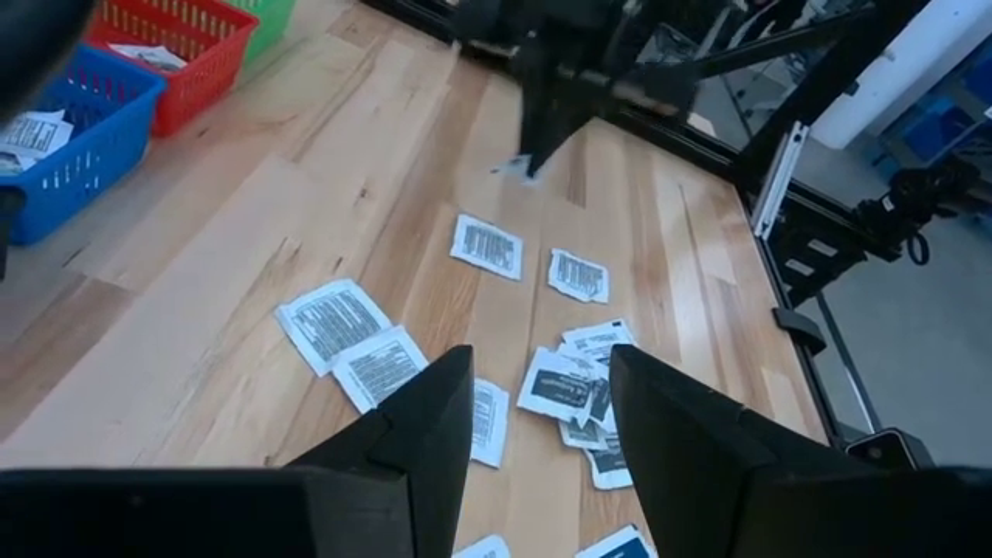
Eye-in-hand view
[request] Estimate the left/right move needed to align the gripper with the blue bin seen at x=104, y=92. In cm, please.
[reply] 24.3 cm left
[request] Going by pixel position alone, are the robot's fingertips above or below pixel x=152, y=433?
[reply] above
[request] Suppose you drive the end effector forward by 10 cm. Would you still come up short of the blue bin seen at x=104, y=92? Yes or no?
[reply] yes
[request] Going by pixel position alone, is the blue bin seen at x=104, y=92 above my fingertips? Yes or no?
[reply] yes
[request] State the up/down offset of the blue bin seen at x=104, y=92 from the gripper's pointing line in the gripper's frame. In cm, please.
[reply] 6.2 cm up
